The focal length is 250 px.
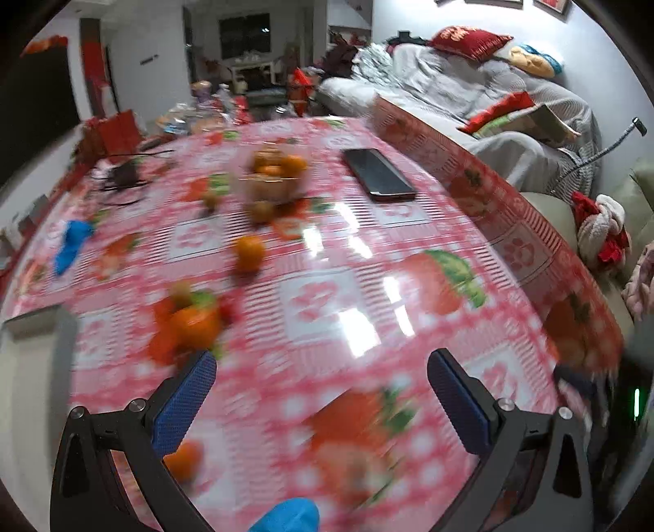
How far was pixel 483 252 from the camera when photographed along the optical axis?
0.254 metres

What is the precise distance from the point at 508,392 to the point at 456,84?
189.8cm

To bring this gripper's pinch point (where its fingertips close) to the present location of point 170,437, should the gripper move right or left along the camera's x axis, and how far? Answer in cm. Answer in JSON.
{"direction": "left", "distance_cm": 5.1}

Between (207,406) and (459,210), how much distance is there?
14.51 inches

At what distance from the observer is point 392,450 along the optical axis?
0.140m

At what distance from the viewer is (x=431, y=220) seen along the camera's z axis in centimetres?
28.7

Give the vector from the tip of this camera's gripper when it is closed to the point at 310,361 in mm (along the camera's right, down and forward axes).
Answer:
(-8, 27, 52)

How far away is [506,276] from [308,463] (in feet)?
0.896

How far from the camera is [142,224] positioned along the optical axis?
0.293 metres

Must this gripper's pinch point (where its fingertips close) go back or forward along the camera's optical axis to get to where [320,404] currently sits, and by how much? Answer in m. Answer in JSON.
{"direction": "forward", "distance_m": 0.031}

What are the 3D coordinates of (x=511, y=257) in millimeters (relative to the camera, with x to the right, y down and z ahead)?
(239, -27, 247)

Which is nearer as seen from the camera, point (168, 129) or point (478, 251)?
point (478, 251)

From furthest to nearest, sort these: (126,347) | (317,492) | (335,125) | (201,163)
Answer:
1. (335,125)
2. (201,163)
3. (126,347)
4. (317,492)

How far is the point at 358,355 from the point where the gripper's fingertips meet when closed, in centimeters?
6.7

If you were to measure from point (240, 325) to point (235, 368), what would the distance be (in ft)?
0.124

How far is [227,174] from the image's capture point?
361mm

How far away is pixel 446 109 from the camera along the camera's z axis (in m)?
1.237

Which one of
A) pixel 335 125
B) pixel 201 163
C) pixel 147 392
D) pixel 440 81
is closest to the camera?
pixel 147 392

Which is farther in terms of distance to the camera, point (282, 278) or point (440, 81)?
point (440, 81)

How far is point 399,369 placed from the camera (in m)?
0.178

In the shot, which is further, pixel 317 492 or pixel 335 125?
pixel 335 125

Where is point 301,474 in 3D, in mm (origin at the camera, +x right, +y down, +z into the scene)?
(-13, 130, 131)

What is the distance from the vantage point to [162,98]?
275.6 centimetres

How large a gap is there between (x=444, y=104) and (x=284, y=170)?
1.691m

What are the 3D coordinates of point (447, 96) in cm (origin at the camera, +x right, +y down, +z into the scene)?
(86.8, -125.1, 122.0)

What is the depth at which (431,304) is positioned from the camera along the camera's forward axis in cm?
21.4

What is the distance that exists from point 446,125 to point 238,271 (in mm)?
1081
